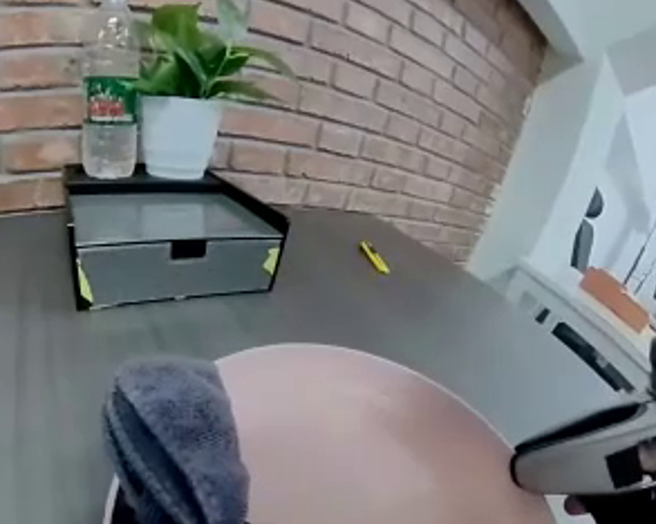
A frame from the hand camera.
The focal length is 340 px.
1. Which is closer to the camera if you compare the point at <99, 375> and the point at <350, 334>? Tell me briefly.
Should be the point at <99, 375>.
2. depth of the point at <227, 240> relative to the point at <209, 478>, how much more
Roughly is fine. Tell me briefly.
About 230mm further away.
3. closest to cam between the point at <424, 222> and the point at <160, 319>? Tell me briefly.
The point at <160, 319> is closer.
